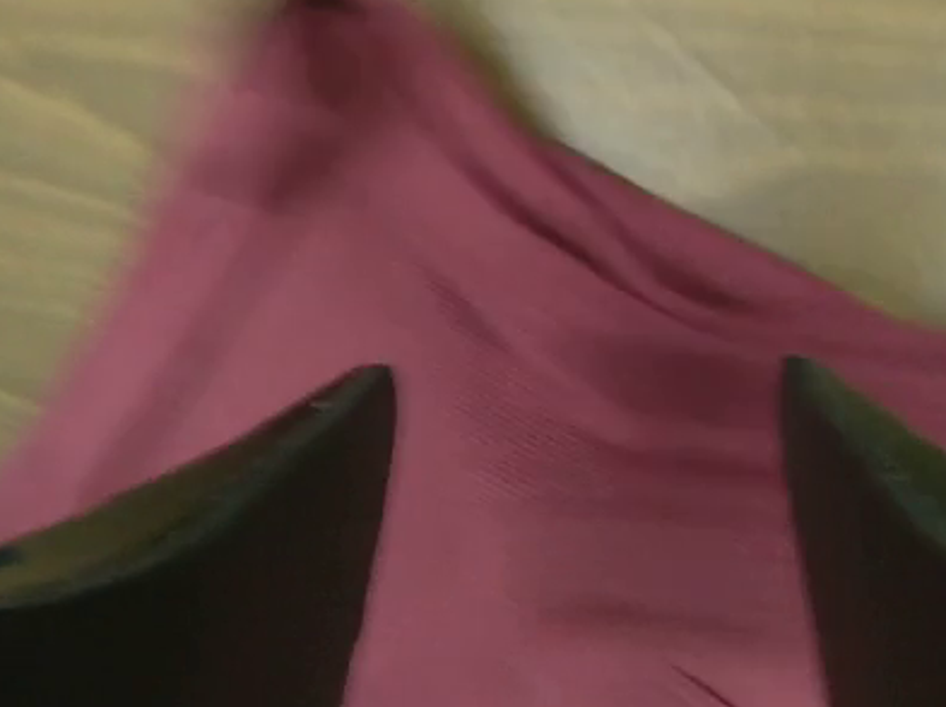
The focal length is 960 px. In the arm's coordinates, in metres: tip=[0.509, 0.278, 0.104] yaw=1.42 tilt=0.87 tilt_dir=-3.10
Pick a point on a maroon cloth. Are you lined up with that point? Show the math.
Maroon cloth: pixel (590, 655)
Going straight down, the gripper lands at: (664, 337)
Offset right in the image ≈ -0.020 m
Offset up in the image ≈ -0.078 m
Image right, in the arm's axes = (cos(yaw), sin(yaw)) = (cos(1.42), sin(1.42)) = (0.150, 0.989)
Image up, in the arm's axes = (-sin(yaw), cos(yaw)) = (-0.989, 0.150)
Move = offset right × image right + offset up × image up = -0.020 × (0.150, 0.989) + (-0.078) × (-0.989, 0.150) = (0.074, -0.031) m
New position = tip + move = (0.509, 0.278) + (0.074, -0.031) = (0.583, 0.247) m
Length of the move = √(0.074² + (-0.031)²) = 0.080 m
Lined up (within 0.02 m)? 0.080 ≥ 0.02, so no
